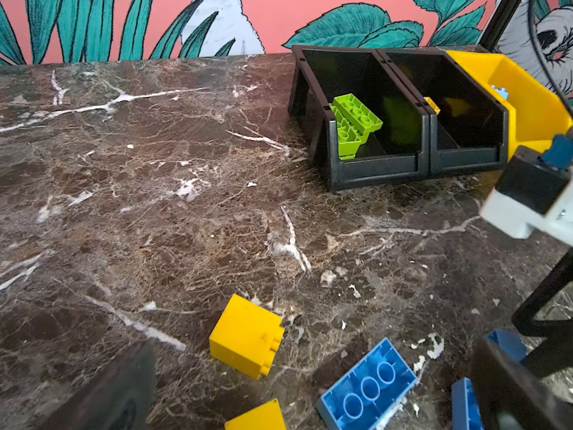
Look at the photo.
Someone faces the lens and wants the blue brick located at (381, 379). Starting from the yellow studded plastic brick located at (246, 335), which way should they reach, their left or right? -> left
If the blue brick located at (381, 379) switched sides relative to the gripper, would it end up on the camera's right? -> no
